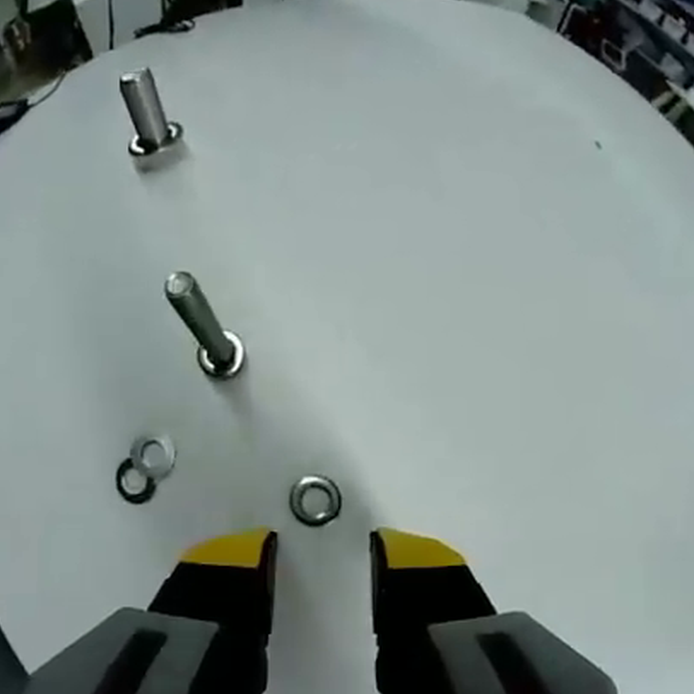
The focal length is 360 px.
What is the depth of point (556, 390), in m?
0.14
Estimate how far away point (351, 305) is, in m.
0.15
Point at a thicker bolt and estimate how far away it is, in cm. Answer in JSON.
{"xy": [142, 111], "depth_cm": 14.9}
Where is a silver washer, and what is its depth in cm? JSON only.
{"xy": [315, 499], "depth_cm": 12.9}
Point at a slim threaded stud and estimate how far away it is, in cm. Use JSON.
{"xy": [197, 320], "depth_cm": 10.6}
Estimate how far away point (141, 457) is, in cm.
13.4
